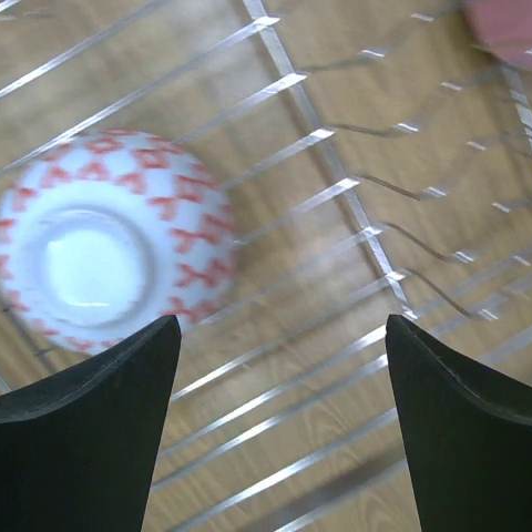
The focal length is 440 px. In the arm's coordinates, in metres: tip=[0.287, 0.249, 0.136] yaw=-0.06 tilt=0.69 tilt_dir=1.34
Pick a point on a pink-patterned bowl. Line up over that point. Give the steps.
Pink-patterned bowl: pixel (112, 237)
Spot straight below the gripper: (262, 263)
Gap right in the picture ≈ -0.063 m
Gap up in the picture ≈ 0.027 m
Picture right, in the arm's axes = (cos(yaw), sin(yaw)) = (cos(-0.06), sin(-0.06)) = (0.998, -0.060)
Picture up, in the arm's axes = (-sin(yaw), cos(yaw)) = (0.060, 0.998)
Move = gap right × picture right + gap up × picture up = -0.063 × (0.998, -0.060) + 0.027 × (0.060, 0.998) = (-0.061, 0.031) m
New position = tip + move = (0.287, 0.249) + (-0.061, 0.031) = (0.226, 0.280) m
Length of the move = √((-0.061)² + 0.031²) = 0.068 m
Already lined up (within 0.02 m)? 0.068 ≥ 0.02, so no
